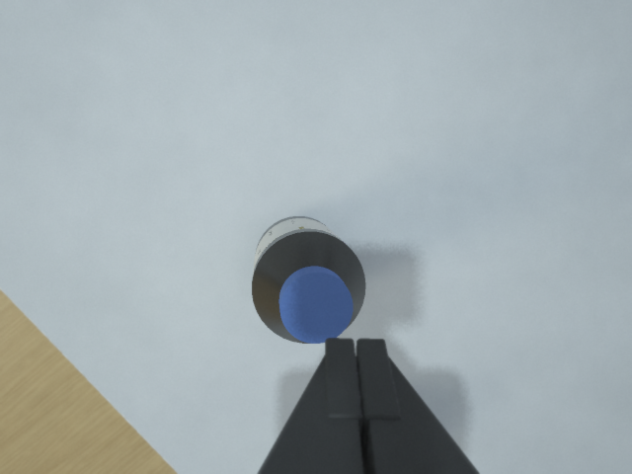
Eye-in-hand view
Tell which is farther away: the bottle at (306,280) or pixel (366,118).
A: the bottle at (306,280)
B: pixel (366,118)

B

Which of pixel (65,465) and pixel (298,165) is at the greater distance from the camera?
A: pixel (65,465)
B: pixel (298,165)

A

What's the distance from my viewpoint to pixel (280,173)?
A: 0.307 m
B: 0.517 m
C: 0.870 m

A

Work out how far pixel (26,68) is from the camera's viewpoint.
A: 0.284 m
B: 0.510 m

A

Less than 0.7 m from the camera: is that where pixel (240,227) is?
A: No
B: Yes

B

